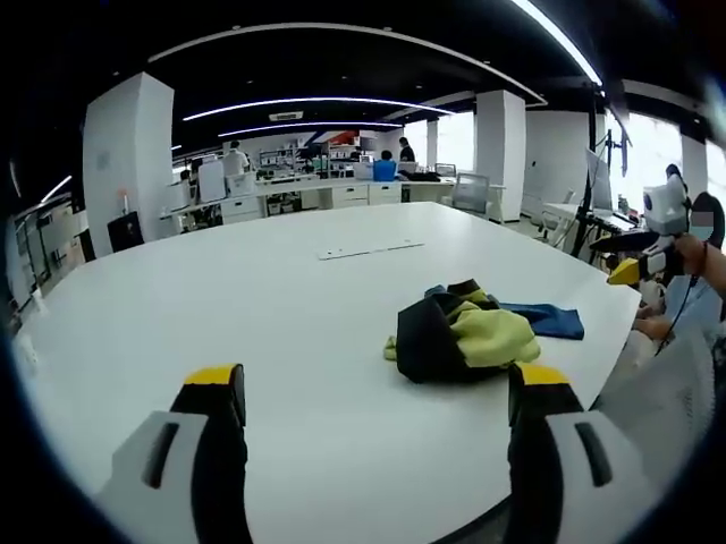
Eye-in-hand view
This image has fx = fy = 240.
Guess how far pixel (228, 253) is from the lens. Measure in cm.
It's 63 cm away.
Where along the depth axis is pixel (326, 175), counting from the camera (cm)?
The depth is 555 cm.
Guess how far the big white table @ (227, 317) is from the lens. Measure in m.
Estimated at 0.35 m.
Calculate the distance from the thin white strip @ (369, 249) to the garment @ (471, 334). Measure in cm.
My estimate is 42 cm.
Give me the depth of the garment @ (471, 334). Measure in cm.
I'd estimate 25 cm.
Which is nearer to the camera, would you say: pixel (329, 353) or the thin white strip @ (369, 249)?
Pixel (329, 353) is in front.
